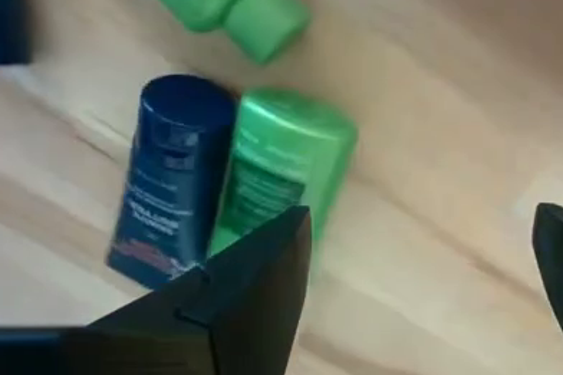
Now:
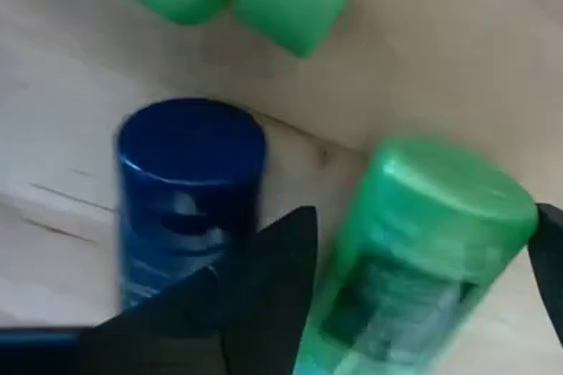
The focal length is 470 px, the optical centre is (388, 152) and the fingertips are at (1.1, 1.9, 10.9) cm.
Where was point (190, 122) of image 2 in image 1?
[190, 90]
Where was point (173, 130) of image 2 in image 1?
[178, 92]
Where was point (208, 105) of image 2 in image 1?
[204, 82]
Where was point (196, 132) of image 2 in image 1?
[191, 97]
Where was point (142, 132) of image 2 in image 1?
[160, 91]
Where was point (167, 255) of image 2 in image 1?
[158, 168]
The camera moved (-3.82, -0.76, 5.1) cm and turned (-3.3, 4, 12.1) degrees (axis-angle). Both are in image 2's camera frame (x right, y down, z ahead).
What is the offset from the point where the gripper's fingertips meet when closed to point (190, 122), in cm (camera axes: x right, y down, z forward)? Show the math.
In image 1: (190, 90)
Lens distortion: small
Corrected for the turn = (190, 90) rotated by (3.3, -4, -12.1) degrees = (137, 108)
Disparity in x = 137 - 190 = -53 px
Pixels from centre = 137 - 388 = -251 px
Depth = (focal length * move right - pixels from centre * move ahead) / disparity = (470 * (-3.82) - (-251) * 5.1) / (-53) = (-1795.4 - (-1280.1)) / (-53) = -515.3 / (-53) = 9.7 cm
Right of the camera = (x - centre x) * depth / focal length = (190 - 388) * 9.7 / 470 = -4.1 cm
Down from the camera = (y - centre y) * depth / focal length = (122 - 152) * 9.7 / 470 = -0.6 cm
From the fingertips = (right, down, depth) - fingertips = (-4.1, -0.6, 9.7) - (1.1, 1.9, 10.9) = (-5.2, -2.5, -1.2) cm
Between the fingers? no
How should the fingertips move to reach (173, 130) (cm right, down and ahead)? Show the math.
In image 1: (178, 92)
Lens distortion: small
Corrected for the turn = (178, 92) rotated by (3.3, -4, -12.1) degrees = (125, 113)
Disparity in x = 125 - 173 = -48 px
Pixels from centre = 125 - 388 = -263 px
Depth = (focal length * move right - pixels from centre * move ahead) / disparity = (470 * (-3.82) - (-263) * 5.1) / (-48) = (-1795.4 - (-1341.3)) / (-48) = -454.1 / (-48) = 9.5 cm
Right of the camera = (x - centre x) * depth / focal length = (173 - 388) * 9.5 / 470 = -4.3 cm
Down from the camera = (y - centre y) * depth / focal length = (130 - 152) * 9.5 / 470 = -0.4 cm
From the fingertips = (right, down, depth) - fingertips = (-4.3, -0.4, 9.5) - (1.1, 1.9, 10.9) = (-5.4, -2.3, -1.4) cm
Between the fingers? no
